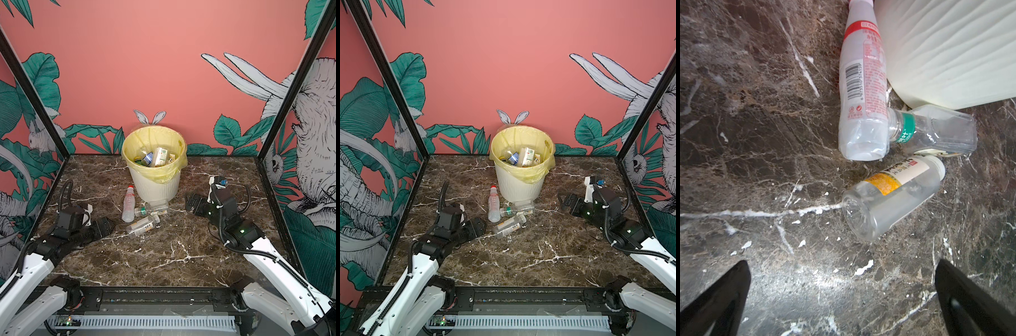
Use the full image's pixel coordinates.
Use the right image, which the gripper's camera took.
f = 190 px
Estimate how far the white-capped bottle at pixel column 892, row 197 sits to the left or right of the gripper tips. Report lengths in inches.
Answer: The lateral move that lines the hand up with the white-capped bottle at pixel column 892, row 197 is 2.1 in to the right.
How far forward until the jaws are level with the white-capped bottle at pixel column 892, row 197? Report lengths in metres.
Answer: The remaining forward travel before the fingers are even with the white-capped bottle at pixel column 892, row 197 is 0.098 m.
